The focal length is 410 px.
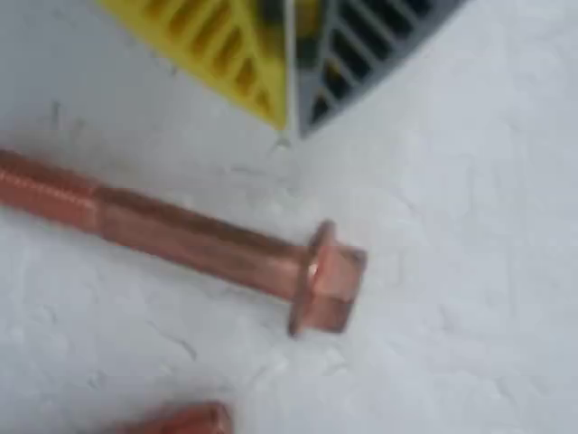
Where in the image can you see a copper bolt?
[200, 245]

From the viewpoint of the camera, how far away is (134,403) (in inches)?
5.61

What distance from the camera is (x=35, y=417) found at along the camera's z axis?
5.56 inches

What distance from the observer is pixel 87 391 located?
0.470 feet
